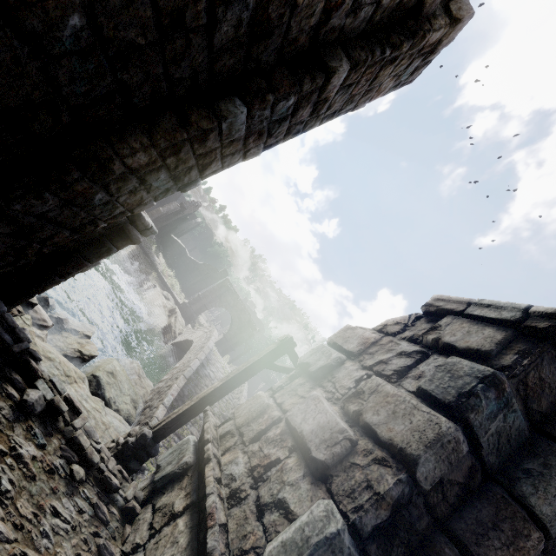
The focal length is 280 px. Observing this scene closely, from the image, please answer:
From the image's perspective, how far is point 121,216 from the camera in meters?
3.77

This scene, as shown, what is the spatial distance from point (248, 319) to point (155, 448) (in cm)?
2747

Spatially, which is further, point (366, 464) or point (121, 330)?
point (121, 330)

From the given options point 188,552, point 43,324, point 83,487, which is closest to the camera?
point 188,552

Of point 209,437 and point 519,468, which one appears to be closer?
point 519,468

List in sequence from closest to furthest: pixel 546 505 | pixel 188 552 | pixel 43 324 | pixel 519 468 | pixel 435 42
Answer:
pixel 546 505 → pixel 519 468 → pixel 188 552 → pixel 435 42 → pixel 43 324

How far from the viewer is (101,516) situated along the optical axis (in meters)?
3.01

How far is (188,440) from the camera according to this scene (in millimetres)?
4102

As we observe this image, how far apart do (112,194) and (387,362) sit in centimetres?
386

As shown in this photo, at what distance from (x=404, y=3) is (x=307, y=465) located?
5301mm

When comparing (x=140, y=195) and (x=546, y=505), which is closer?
(x=546, y=505)

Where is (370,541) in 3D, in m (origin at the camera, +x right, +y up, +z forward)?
(0.71, -2.01, 2.12)

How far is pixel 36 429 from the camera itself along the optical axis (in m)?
2.92

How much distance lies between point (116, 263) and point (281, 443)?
25411mm

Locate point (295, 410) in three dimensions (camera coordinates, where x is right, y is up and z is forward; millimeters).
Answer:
(224, -1668, 3500)

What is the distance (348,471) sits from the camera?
247 cm

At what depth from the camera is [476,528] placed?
7.25ft

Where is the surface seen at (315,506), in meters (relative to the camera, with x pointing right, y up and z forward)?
(0.30, -1.83, 2.23)

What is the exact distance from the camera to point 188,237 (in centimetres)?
6950

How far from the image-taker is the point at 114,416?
324 inches

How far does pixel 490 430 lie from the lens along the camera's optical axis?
95.0 inches

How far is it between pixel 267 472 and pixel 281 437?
424 millimetres

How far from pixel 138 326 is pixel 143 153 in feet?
68.7
